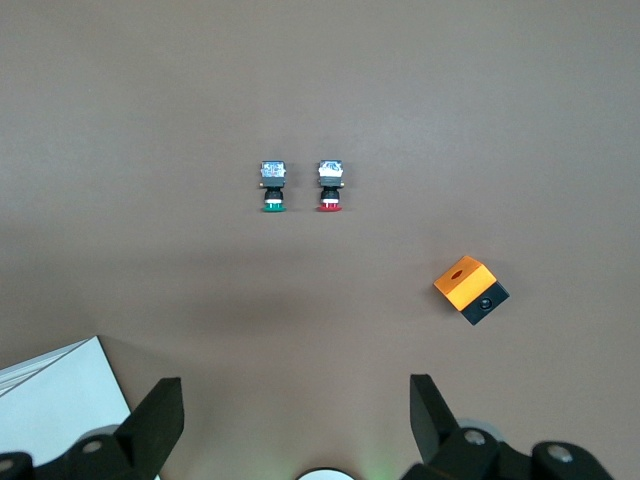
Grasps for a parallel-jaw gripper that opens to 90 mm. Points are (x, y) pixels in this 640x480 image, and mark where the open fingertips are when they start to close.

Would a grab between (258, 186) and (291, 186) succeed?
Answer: Yes

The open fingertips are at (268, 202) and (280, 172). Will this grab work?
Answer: No

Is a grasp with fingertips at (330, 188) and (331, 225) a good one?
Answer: No

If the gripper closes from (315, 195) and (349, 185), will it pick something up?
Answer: Yes

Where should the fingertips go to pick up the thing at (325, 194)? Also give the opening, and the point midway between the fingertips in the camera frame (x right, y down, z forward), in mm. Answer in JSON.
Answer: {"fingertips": [[313, 185], [349, 185]], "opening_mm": 57, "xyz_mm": [16, -89, 620]}

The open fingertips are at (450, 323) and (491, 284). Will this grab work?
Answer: No

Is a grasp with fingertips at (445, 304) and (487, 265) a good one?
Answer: Yes

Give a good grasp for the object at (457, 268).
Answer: [[449, 309], [493, 270]]

